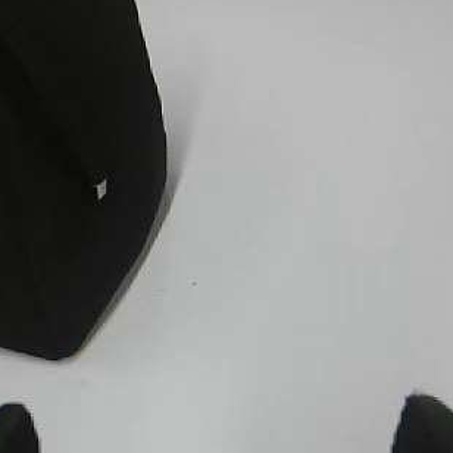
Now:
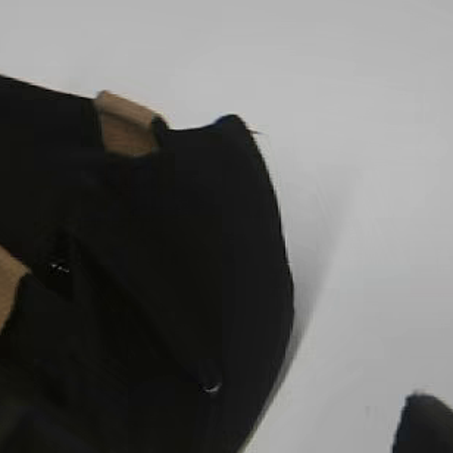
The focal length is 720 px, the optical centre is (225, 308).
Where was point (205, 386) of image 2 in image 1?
[92, 180]
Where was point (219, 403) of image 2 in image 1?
[110, 215]
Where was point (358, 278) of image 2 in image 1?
[216, 132]
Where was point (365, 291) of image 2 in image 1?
[225, 141]
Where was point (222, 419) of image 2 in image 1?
[114, 227]
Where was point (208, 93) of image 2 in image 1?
hidden
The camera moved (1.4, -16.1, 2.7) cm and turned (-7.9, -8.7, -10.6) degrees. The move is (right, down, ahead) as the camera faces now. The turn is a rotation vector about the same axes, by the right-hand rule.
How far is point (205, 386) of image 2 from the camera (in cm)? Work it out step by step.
Match in image 1: (92, 180)
Lens distortion: small
Corrected for the turn = (92, 180) rotated by (7.9, 8.7, 10.6) degrees = (235, 64)
Shift in y = 64 - 386 = -322 px
Pixels from centre = 64 - 308 = -244 px
Depth = (focal length * move down - pixels from centre * move ahead) / shift = (720 * (-16.1) - (-244) * 2.7) / (-322) = (-11592 - (-658.8)) / (-322) = -10933.2 / (-322) = 34.0 cm
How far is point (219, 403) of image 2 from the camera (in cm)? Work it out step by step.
Match in image 1: (110, 215)
Lens distortion: small
Corrected for the turn = (110, 215) rotated by (7.9, 8.7, 10.6) degrees = (247, 104)
Shift in y = 104 - 403 = -299 px
Pixels from centre = 104 - 308 = -204 px
Depth = (focal length * move down - pixels from centre * move ahead) / shift = (720 * (-16.1) - (-204) * 2.7) / (-299) = (-11592 - (-550.8)) / (-299) = -11041.2 / (-299) = 36.9 cm
